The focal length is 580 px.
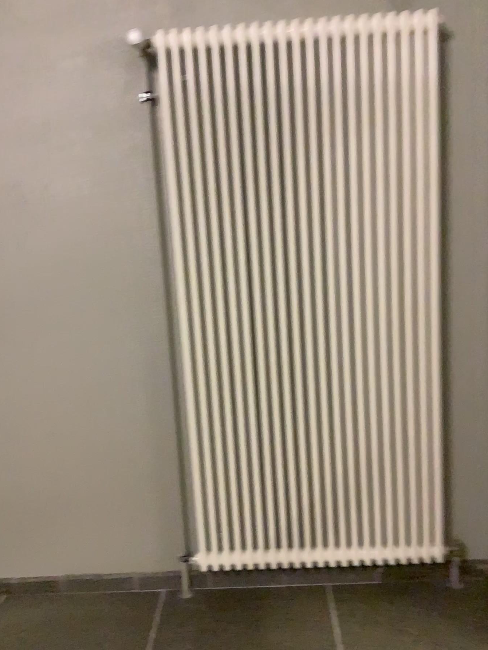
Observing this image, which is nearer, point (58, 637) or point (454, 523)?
point (58, 637)

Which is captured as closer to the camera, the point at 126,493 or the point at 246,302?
the point at 246,302

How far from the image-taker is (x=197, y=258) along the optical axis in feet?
6.84

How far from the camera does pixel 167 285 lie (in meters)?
2.22

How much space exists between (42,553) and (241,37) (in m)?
2.15

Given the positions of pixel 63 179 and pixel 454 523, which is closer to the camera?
pixel 63 179

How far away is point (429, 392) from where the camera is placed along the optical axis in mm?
2144

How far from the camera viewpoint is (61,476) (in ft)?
7.80

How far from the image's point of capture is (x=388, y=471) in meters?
2.22

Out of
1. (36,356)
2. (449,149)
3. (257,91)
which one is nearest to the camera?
(257,91)

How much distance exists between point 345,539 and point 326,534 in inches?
3.0

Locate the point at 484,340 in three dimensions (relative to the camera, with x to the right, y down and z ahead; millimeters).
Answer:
(882, 57, 2119)

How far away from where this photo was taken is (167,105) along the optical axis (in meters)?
2.00

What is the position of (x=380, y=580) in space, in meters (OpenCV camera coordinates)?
(0.55, 1.02, 2.33)

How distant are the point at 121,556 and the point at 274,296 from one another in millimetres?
1272

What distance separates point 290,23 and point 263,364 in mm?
1213

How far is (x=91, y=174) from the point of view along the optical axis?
2.17m

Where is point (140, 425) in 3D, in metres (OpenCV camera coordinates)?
(-0.41, 0.40, 2.33)

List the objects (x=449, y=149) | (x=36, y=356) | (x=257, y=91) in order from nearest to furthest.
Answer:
(x=257, y=91) → (x=449, y=149) → (x=36, y=356)

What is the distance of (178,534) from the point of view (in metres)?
2.41

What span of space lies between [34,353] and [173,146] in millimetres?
981

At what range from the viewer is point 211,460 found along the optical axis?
2259 millimetres

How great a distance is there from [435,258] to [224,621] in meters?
1.54
